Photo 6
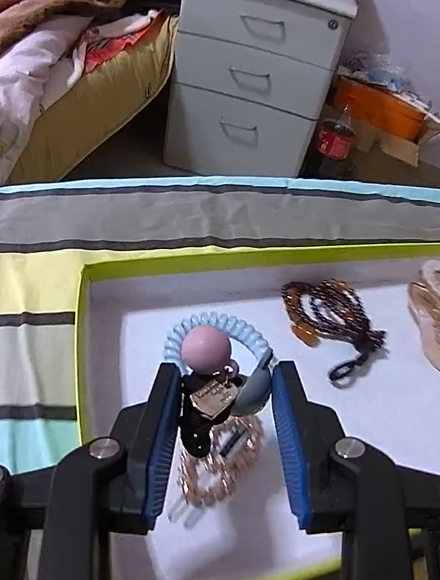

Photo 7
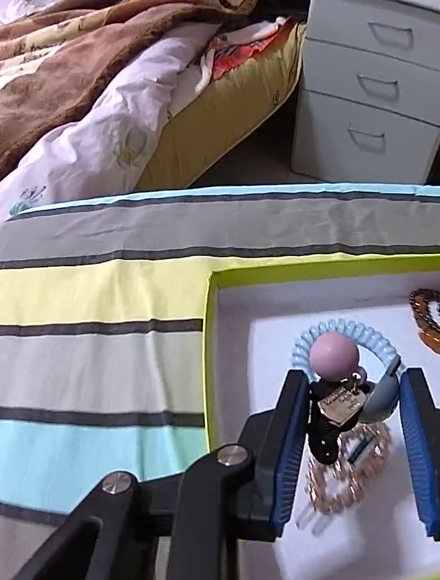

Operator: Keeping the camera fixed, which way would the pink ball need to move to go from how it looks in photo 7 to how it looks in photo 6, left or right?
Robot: left
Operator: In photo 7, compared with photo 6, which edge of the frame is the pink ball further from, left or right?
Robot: left
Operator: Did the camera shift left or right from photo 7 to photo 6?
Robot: right
